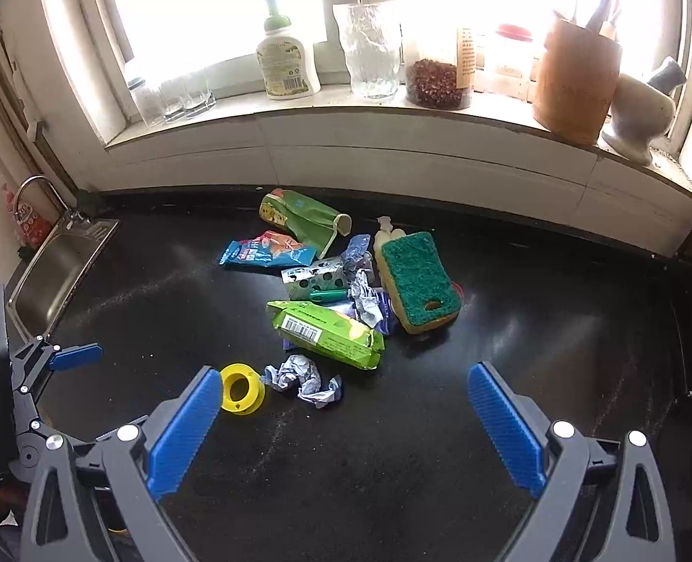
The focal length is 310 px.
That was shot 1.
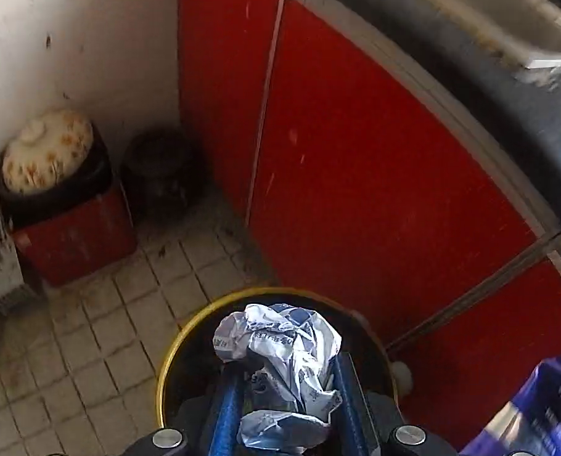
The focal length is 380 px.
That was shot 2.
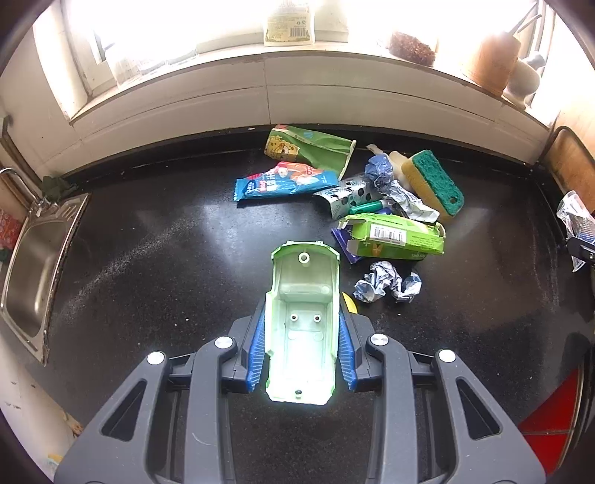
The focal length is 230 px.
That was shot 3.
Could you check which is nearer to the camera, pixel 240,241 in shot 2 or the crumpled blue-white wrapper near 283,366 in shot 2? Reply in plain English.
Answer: Of the two, pixel 240,241 in shot 2 and the crumpled blue-white wrapper near 283,366 in shot 2, the one nearest the camera is the crumpled blue-white wrapper near 283,366 in shot 2.
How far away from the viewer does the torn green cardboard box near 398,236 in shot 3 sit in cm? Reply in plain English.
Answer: The estimated depth of the torn green cardboard box near 398,236 in shot 3 from the camera is 22.5 cm.
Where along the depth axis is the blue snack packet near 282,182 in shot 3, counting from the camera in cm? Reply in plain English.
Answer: Along the camera's viewing axis, the blue snack packet near 282,182 in shot 3 is 31.6 cm out.
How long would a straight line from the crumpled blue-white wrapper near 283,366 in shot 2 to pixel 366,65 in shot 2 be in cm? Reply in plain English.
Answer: The distance from the crumpled blue-white wrapper near 283,366 in shot 2 to pixel 366,65 in shot 2 is 32.1 cm.
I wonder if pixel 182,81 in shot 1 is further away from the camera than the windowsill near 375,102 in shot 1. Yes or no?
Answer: Yes
